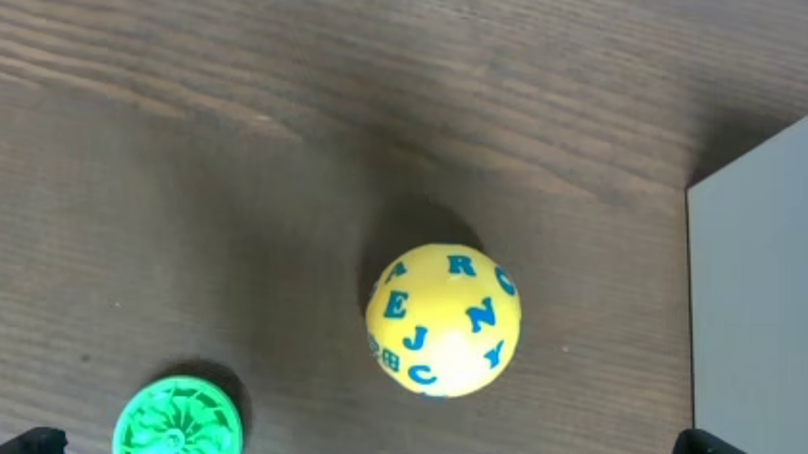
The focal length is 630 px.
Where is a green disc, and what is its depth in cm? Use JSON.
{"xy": [176, 443], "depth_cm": 25.5}
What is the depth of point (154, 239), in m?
0.303
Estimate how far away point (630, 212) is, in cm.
33.6
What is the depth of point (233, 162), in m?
0.319
